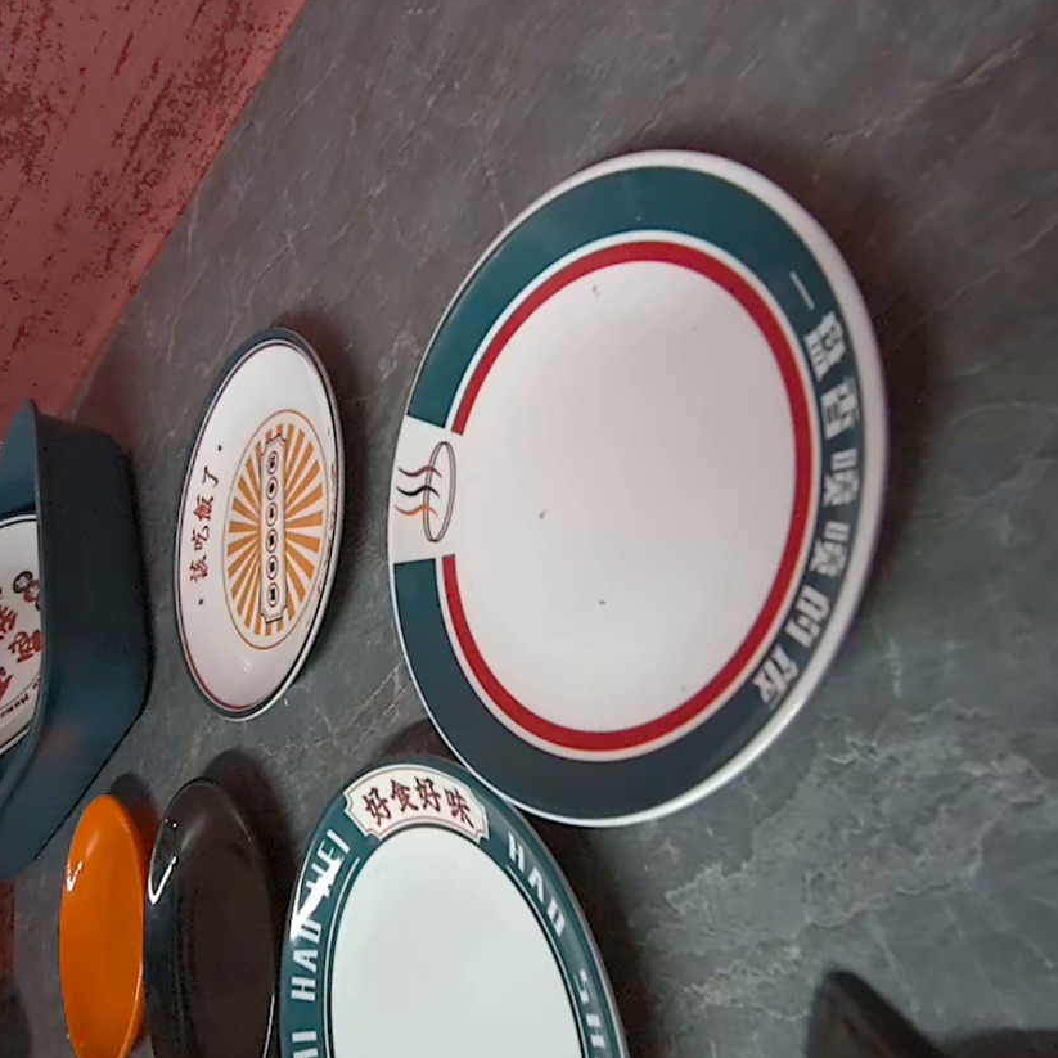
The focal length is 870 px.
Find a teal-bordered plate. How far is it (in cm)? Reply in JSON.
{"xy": [638, 450], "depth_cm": 25.7}
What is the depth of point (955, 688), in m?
0.186
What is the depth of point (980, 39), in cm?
19.6
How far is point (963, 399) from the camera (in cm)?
19.0
